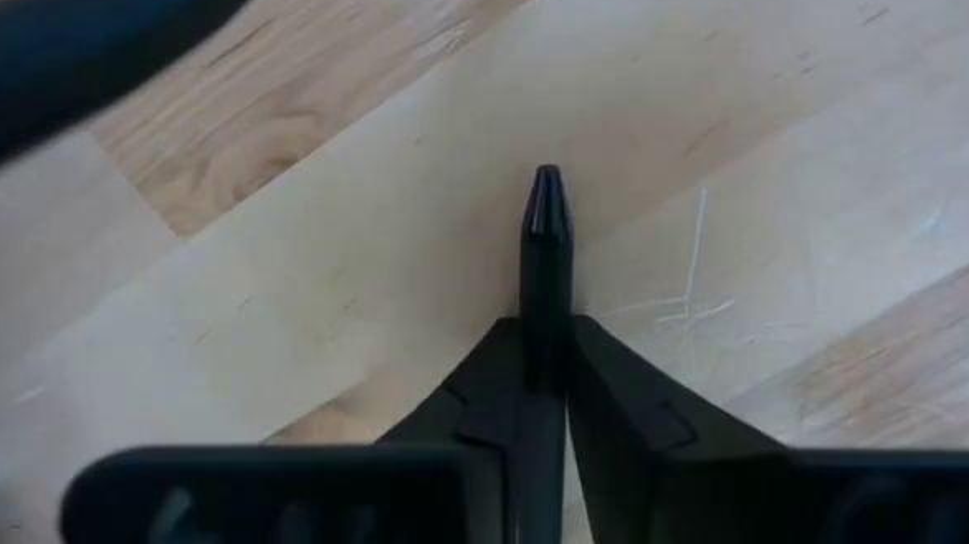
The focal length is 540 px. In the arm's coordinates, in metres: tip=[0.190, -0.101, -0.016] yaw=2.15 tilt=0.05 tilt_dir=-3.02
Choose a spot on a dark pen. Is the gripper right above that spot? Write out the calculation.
Dark pen: pixel (544, 255)
Where the gripper would land: (549, 344)
Offset right in the picture ≈ -0.002 m
Offset up in the picture ≈ 0.022 m
Picture right, in the arm's axes = (cos(yaw), sin(yaw)) = (cos(2.15), sin(2.15)) = (-0.547, 0.837)
Picture up, in the arm's axes = (-sin(yaw), cos(yaw)) = (-0.837, -0.547)
Move = offset right × picture right + offset up × picture up = -0.002 × (-0.547, 0.837) + 0.022 × (-0.837, -0.547) = (-0.017, -0.014) m
Target = tip + move = (0.190, -0.101) + (-0.017, -0.014) = (0.173, -0.115) m
Distance to move = √((-0.017)² + (-0.014)²) = 0.022 m
Lined up (within 0.02 m)? 0.022 ≥ 0.02, so no
